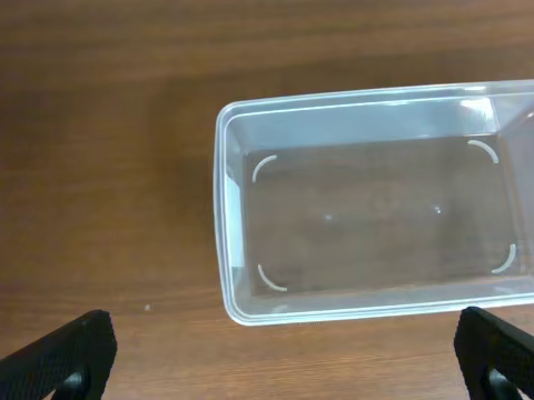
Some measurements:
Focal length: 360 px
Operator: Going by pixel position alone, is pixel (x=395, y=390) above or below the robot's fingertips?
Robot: Pixel (x=395, y=390) appears below the robot's fingertips in the picture.
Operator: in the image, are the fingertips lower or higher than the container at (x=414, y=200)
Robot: In the image, the fingertips appear lower than the container at (x=414, y=200).
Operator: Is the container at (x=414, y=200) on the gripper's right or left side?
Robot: Pretty sure it's right.
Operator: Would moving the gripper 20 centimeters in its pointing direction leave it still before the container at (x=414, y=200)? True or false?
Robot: True.
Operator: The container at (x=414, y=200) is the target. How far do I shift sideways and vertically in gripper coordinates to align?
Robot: Shift 13.7 centimeters right and 10.0 centimeters down.
